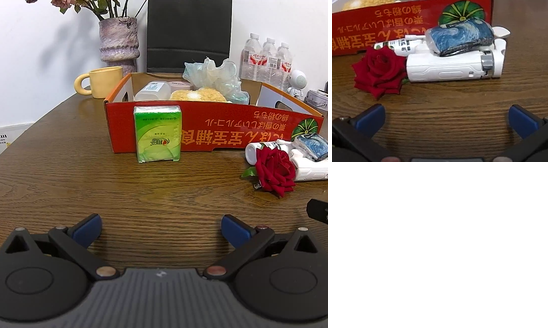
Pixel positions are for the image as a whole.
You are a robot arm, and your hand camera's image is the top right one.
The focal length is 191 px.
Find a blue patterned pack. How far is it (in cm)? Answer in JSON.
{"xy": [461, 38], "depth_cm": 19.2}
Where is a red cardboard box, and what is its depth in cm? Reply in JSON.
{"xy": [386, 27], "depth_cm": 23.6}
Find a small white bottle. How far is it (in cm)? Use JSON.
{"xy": [399, 46], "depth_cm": 22.5}
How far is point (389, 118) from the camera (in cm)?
16.8
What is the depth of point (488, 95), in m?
0.186
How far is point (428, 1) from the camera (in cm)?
21.8
